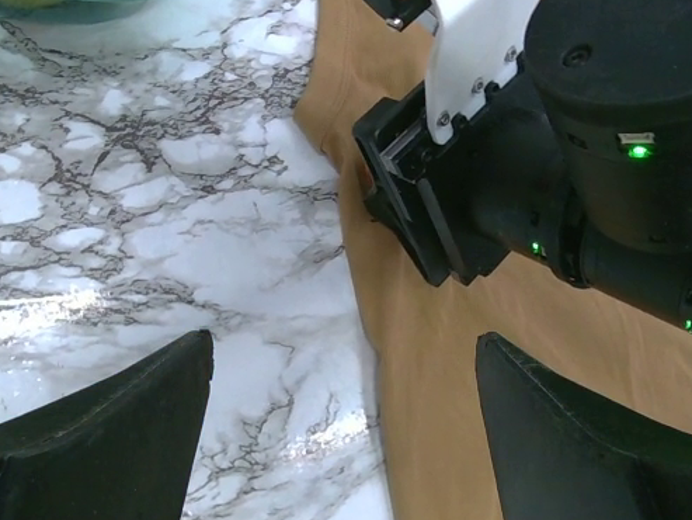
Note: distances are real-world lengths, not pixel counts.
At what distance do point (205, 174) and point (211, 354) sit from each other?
0.540 ft

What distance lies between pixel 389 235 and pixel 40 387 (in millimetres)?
200

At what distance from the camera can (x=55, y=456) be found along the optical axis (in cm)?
7.6

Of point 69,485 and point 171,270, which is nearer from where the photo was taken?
point 69,485

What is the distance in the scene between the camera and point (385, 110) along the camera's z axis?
21.6cm

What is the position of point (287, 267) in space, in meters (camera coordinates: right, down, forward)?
(-0.033, 0.004, 0.313)

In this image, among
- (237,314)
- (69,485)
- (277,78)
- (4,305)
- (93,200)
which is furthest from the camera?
(277,78)

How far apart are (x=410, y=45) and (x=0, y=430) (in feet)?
1.086

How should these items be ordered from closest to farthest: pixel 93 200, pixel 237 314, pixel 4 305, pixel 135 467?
pixel 135 467, pixel 4 305, pixel 93 200, pixel 237 314

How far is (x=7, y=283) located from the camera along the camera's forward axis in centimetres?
25.7

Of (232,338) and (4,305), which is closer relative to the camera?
(4,305)

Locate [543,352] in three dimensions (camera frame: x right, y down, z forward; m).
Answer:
(0.137, 0.064, 0.375)

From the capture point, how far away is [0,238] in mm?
258

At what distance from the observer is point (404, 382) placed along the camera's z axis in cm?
32.5

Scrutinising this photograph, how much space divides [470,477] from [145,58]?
12.09 inches

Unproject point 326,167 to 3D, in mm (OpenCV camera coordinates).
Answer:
(-12, -55, 331)

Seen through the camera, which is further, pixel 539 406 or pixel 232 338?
pixel 232 338

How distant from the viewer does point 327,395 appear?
31.3 cm

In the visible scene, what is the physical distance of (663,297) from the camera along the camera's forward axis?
16.9 centimetres

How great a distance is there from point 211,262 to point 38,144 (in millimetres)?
99

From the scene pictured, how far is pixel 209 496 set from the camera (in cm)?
28.1

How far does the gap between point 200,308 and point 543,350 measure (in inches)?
9.17

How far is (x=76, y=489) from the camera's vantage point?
8.1 cm
